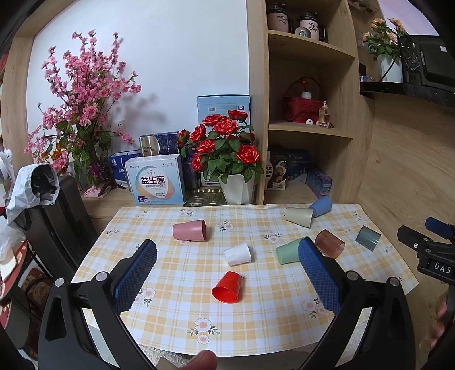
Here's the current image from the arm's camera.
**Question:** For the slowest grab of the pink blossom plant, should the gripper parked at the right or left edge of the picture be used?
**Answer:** Right

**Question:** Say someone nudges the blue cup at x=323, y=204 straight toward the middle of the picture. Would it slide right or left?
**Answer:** Left

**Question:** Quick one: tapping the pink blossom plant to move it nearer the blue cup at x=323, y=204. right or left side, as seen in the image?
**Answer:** Left

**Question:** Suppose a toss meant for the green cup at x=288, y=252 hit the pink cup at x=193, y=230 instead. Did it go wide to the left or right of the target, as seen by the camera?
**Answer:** Left

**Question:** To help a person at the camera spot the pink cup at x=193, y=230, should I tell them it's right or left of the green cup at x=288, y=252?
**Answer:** Left

